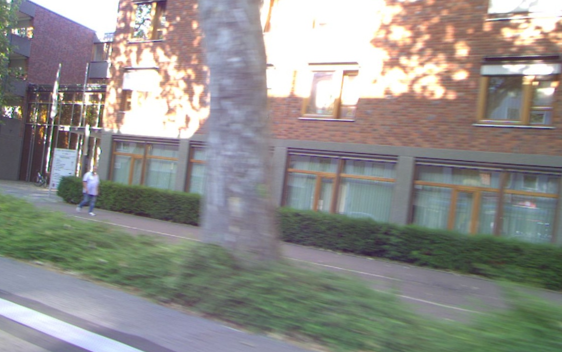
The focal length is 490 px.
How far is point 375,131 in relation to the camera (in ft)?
53.9

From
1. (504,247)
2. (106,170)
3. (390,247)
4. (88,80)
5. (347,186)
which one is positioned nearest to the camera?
(504,247)

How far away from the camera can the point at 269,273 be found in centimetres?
502

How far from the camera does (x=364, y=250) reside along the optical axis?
1423 cm

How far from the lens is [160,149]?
21241 mm

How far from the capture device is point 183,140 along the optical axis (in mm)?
20107

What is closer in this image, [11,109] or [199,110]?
[199,110]

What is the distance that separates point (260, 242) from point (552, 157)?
11735 mm

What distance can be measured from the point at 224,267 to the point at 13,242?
348 cm

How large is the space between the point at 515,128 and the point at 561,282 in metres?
4.51

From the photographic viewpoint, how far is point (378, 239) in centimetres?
1430

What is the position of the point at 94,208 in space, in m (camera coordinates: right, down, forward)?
(-6.50, 1.06, 16.77)

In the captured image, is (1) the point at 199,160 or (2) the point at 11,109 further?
(2) the point at 11,109

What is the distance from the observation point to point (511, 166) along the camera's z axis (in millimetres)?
14514

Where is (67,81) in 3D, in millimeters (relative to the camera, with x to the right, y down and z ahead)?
(-18014, -7643, 40923)

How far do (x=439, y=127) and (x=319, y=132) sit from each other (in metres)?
3.99

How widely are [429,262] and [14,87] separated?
3252 centimetres

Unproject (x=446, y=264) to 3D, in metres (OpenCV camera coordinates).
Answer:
(4.38, 2.28, 13.29)

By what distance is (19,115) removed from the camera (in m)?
37.7

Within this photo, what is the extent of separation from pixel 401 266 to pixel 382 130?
4689mm

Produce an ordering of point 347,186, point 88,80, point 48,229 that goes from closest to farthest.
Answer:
point 48,229 → point 347,186 → point 88,80

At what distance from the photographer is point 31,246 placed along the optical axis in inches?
249

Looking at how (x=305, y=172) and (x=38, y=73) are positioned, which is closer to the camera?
(x=305, y=172)
